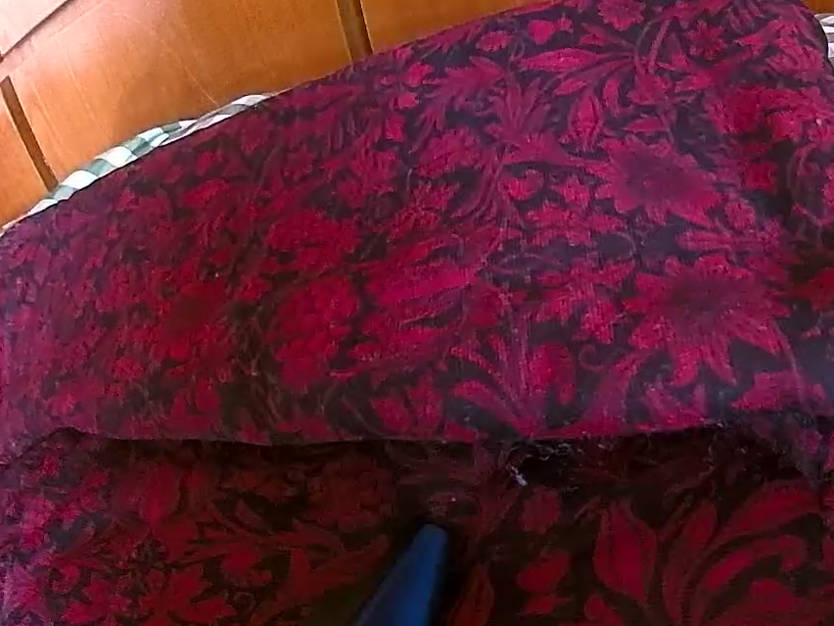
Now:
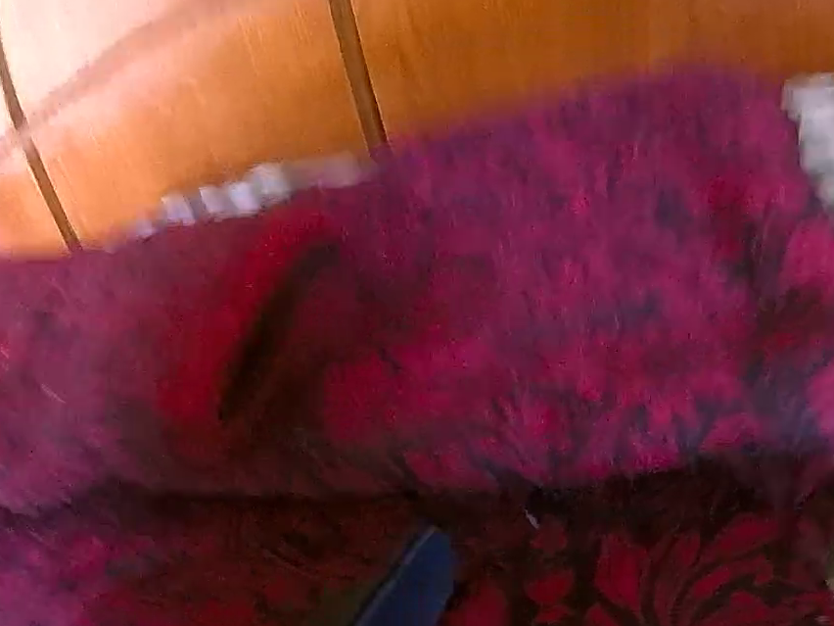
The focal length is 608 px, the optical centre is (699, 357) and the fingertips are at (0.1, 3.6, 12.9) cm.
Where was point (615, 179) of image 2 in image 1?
[627, 90]
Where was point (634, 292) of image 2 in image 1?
[651, 220]
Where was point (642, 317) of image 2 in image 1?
[661, 250]
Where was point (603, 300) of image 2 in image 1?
[614, 227]
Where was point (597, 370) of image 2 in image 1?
[608, 309]
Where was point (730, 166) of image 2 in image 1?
[759, 83]
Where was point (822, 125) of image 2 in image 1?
out of view
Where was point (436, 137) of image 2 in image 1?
[424, 41]
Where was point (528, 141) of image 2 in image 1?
[528, 45]
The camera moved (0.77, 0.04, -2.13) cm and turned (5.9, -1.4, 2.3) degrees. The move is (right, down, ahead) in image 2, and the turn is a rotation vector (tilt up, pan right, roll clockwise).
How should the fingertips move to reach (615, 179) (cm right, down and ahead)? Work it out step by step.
In image 1: (627, 90)
Lens distortion: too large to triangulate
Estimated depth ~ 18.1 cm
Right of the camera ~ -2.6 cm
Down from the camera ~ -5.5 cm
Offset = (right, down, depth) - fingertips = (-2.6, -5.5, 18.1) - (0.1, 3.6, 12.9) = (-2.7, -9.1, 5.2) cm
Would closing now pinch that exact spot? no
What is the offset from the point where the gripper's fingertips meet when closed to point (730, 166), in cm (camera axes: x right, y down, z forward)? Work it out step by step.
In image 1: (759, 83)
Lens distortion: noticeable, but triangulation still works here
Without the rotation = (759, 83) rotated by (-5.9, 1.4, -2.3) degrees = (762, 152)
Parallax in x = 762 - 730 = 32 px
Pixels from centre = 762 - 699 = 63 px
Depth = (focal length * move right - pixels from centre * move ahead) / parallax = (608 * 0.77 - 63 * (-2.13)) / 32 = (468.16 - (-134.19)) / 32 = 602.35 / 32 = 18.8 cm
Right of the camera ~ 1.0 cm
Down from the camera ~ -6.1 cm
Offset = (right, down, depth) - fingertips = (1.0, -6.1, 18.8) - (0.1, 3.6, 12.9) = (0.9, -9.7, 5.9) cm
Would closing now pinch that exact spot? no
